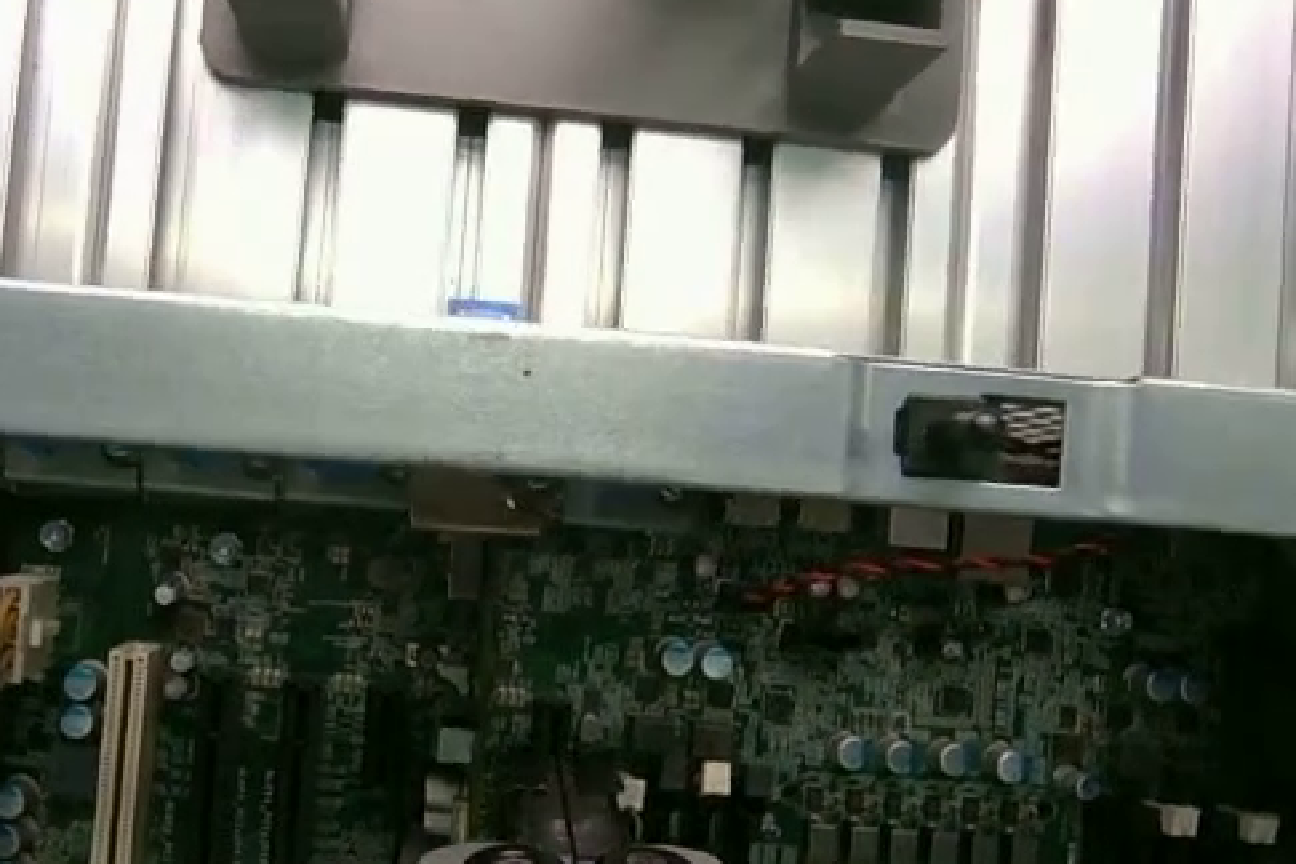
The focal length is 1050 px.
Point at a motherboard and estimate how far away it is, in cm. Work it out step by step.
Location: (777, 694)
Edge pixels: (2, 741), (1213, 749)
Span in the image = √((1213 - 2)² + (749 - 741)²) = 1211 px
Actual span ≈ 30.8 cm
Depth = focal length × actual span / span in the image = 1050 × 30.8 / 1211 = 26.7 cm
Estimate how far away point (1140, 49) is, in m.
0.299
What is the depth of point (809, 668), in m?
0.267
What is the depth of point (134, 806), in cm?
24.8
